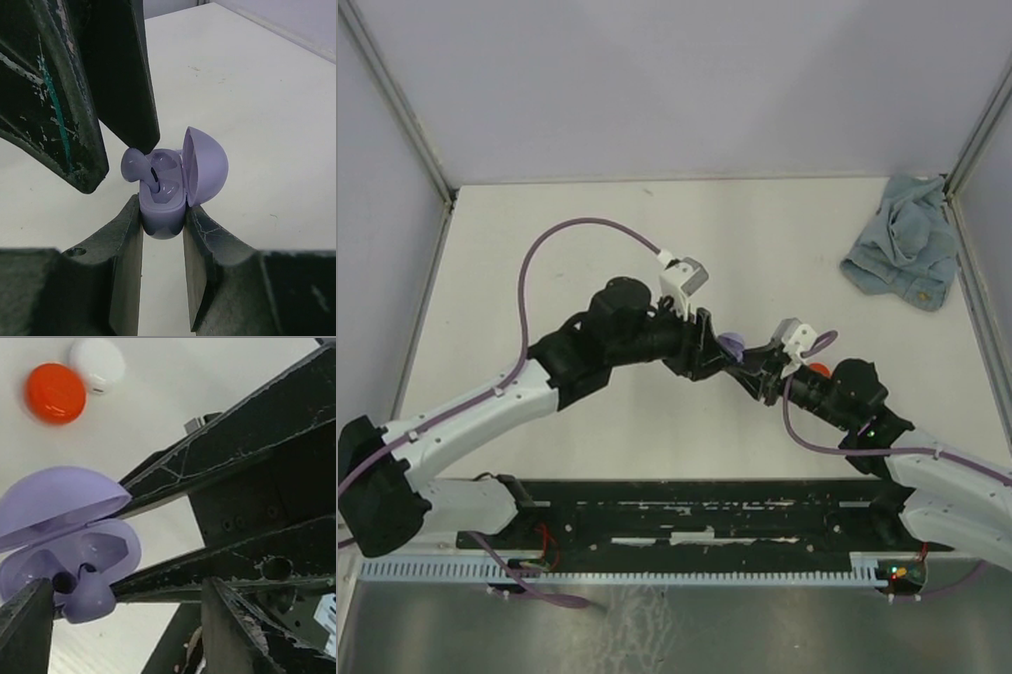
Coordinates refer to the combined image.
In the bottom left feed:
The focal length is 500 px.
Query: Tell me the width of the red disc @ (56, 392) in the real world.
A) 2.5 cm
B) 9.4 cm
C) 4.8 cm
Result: C)
